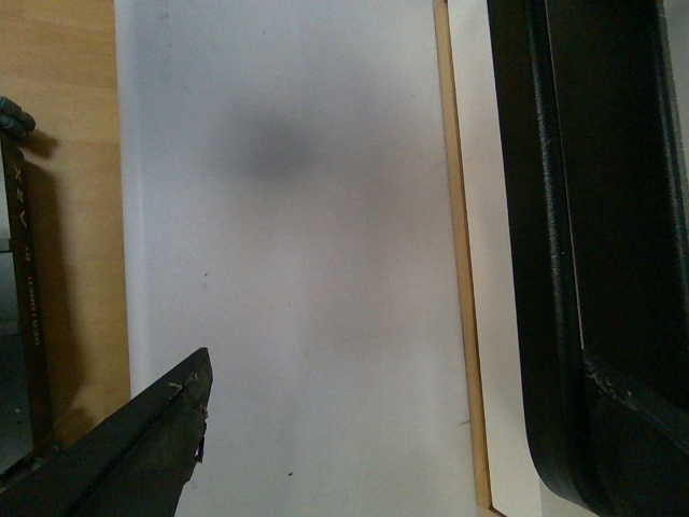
Does reaching the handle seen at x=554, y=324 mean moving the hand left or right?
Options: right | left
right

I want to point straight at the handle seen at x=554, y=324. In my camera view, up or down?
Options: up | down
up

